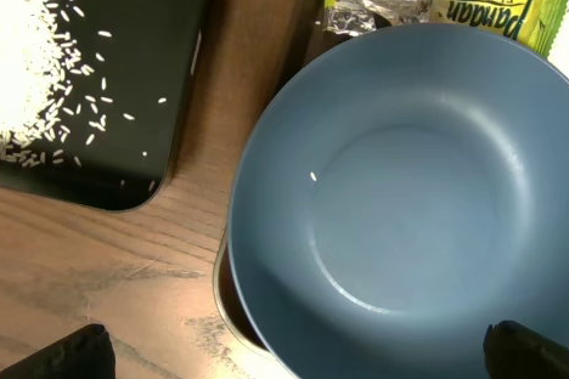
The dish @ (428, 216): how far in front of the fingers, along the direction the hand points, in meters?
0.144 meters.

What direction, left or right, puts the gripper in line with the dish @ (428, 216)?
Right.

